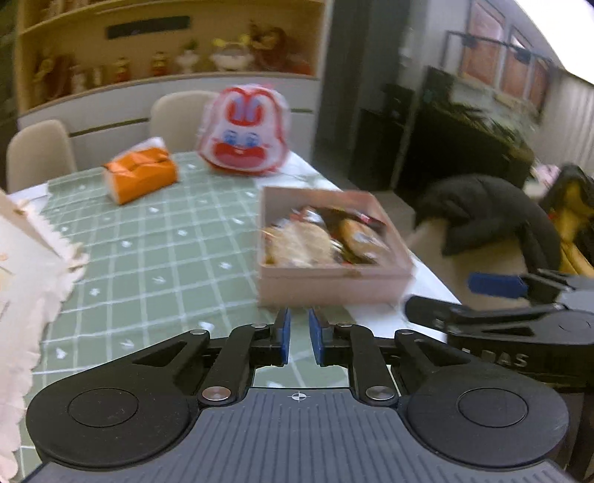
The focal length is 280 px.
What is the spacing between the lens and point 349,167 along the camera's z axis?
8.907 ft

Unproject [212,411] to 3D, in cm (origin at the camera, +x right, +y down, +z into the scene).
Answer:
(-1.9, 3.7, 5.3)

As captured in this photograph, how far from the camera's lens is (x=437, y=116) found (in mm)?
1786

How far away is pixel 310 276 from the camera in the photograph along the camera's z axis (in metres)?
0.319

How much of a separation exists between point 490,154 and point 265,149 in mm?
1684

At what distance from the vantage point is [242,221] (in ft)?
1.588

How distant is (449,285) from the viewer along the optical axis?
0.704 m

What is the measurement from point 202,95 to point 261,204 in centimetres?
101.9

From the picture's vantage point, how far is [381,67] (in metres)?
2.290

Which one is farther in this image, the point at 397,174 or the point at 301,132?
the point at 397,174

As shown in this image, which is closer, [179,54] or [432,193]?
[432,193]

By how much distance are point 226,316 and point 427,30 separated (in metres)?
2.474

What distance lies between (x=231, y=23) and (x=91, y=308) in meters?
1.599

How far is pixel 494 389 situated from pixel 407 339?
40 mm

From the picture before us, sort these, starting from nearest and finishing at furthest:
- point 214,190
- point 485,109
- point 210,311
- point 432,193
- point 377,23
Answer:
1. point 210,311
2. point 214,190
3. point 432,193
4. point 485,109
5. point 377,23

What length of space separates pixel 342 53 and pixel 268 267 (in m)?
3.165

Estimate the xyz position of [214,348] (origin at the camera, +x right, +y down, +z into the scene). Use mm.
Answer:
(-28, 35, 87)

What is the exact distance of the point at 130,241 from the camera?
40.4 centimetres

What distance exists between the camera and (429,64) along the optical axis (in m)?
1.739

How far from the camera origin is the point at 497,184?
57.6 cm

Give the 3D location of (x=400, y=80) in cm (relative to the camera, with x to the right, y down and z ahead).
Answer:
(90.3, -145.2, 199.4)

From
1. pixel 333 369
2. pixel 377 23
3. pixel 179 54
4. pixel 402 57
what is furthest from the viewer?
pixel 377 23

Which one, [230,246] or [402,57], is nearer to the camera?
[230,246]
